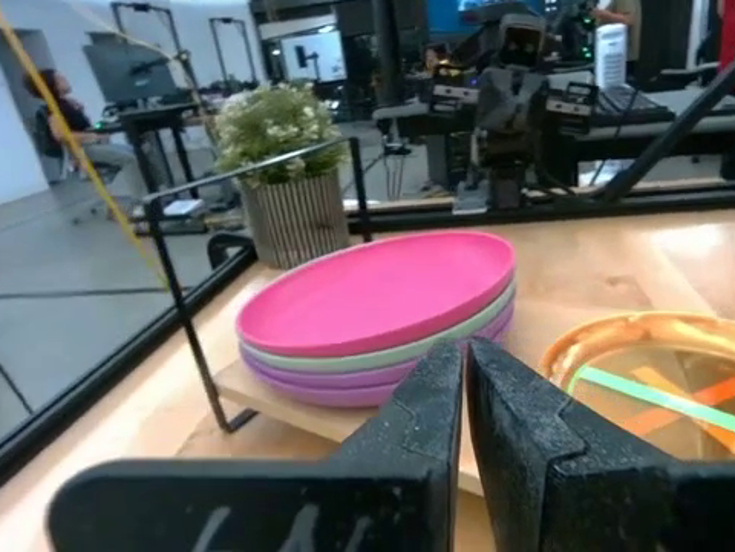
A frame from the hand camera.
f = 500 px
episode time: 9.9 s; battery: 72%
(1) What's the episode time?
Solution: The episode time is 9.9 s.
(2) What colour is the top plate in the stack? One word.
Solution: Pink
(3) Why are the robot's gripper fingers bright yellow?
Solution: The gripper fingers aren't yellow; they're black.
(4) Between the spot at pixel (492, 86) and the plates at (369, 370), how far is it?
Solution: 368 mm
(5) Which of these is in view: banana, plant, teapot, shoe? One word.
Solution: Plant
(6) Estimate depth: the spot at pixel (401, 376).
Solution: 271 mm
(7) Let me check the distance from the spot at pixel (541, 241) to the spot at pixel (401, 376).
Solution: 433 mm
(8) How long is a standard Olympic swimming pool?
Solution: 50 metres
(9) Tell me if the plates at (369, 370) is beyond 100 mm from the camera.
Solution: Yes
